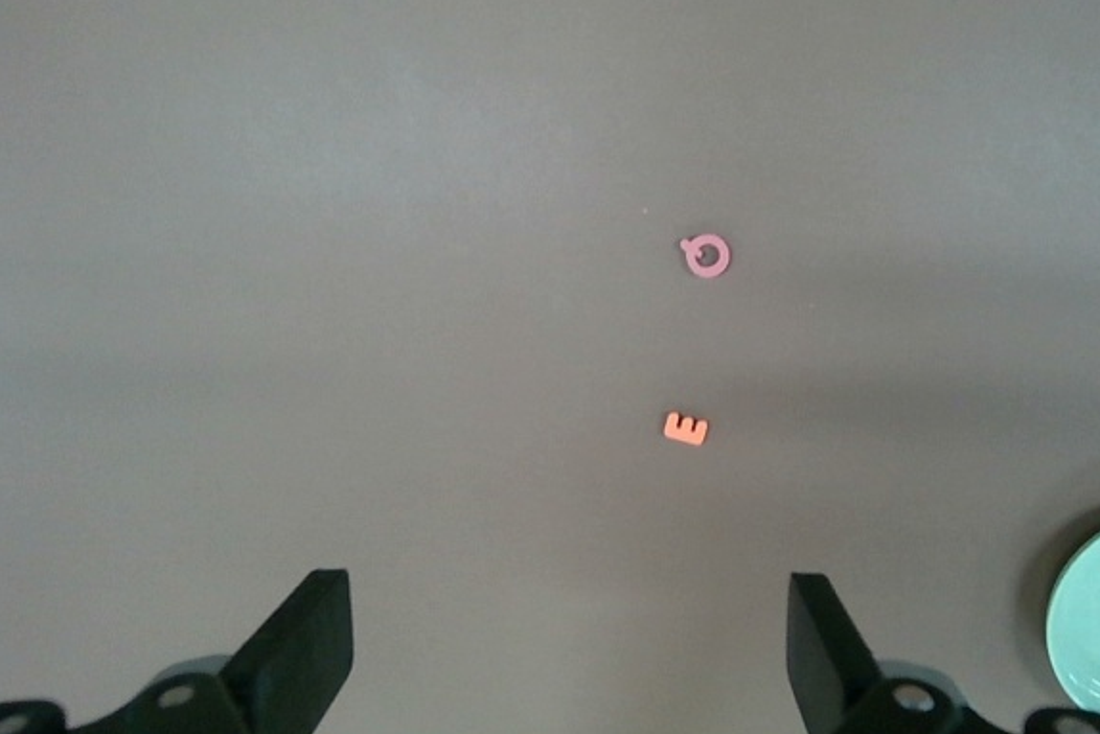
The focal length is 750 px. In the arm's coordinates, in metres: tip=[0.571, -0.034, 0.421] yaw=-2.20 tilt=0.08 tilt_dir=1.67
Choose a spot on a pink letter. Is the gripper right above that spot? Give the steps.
Pink letter: pixel (706, 257)
Going straight down, the gripper lands at: (633, 337)
Error right in the image ≈ 0.057 m
Error up in the image ≈ 0.063 m
Image right, in the arm's axes = (cos(yaw), sin(yaw)) = (cos(-2.20), sin(-2.20)) = (-0.589, -0.808)
Image up, in the arm's axes = (-sin(yaw), cos(yaw)) = (0.808, -0.589)
Move = error right × image right + error up × image up = 0.057 × (-0.589, -0.808) + 0.063 × (0.808, -0.589) = (0.017, -0.083) m
Target = tip + move = (0.571, -0.034) + (0.017, -0.083) = (0.588, -0.117) m
Distance to move = √(0.017² + (-0.083)²) = 0.085 m
Lined up (within 0.02 m)? 0.085 ≥ 0.02, so no
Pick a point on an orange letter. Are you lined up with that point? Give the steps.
Orange letter: pixel (687, 428)
Going straight down, the gripper lands at: (633, 337)
Error right in the image ≈ 0.042 m
Error up in the image ≈ -0.072 m
Image right, in the arm's axes = (cos(yaw), sin(yaw)) = (cos(-2.20), sin(-2.20)) = (-0.589, -0.808)
Image up, in the arm's axes = (-sin(yaw), cos(yaw)) = (0.808, -0.589)
Move = error right × image right + error up × image up = 0.042 × (-0.589, -0.808) + (-0.072) × (0.808, -0.589) = (-0.083, 0.008) m
Target = tip + move = (0.571, -0.034) + (-0.083, 0.008) = (0.488, -0.026) m
Distance to move = √((-0.083)² + 0.008²) = 0.083 m
Lined up (within 0.02 m)? 0.083 ≥ 0.02, so no
